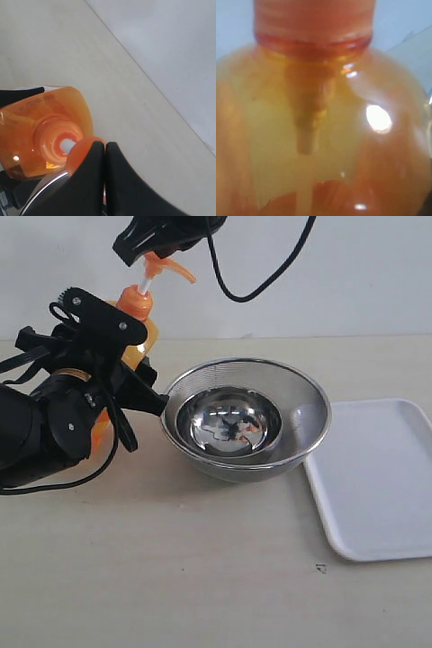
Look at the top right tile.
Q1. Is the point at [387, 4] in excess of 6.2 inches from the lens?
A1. yes

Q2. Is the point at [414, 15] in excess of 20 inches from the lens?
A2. no

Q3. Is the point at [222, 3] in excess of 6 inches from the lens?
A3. yes

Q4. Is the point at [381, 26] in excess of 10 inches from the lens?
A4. yes

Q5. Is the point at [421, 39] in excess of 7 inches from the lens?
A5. yes

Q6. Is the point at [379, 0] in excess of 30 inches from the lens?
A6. no

